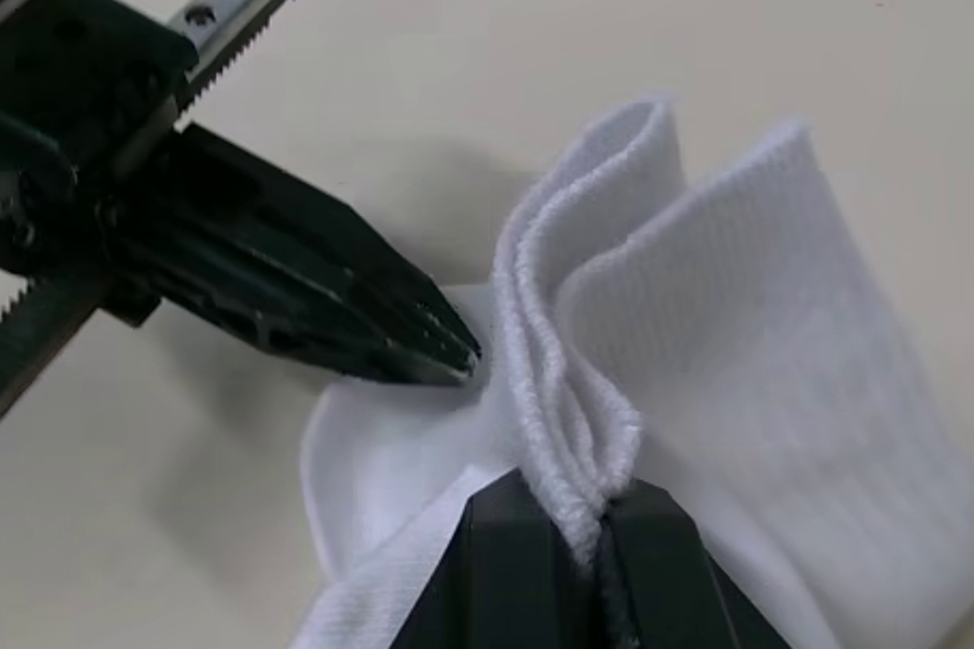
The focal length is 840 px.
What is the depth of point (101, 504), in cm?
21.3
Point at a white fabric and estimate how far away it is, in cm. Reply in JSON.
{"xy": [701, 345], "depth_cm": 11.4}
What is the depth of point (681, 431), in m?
0.113
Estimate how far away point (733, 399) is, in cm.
11.5
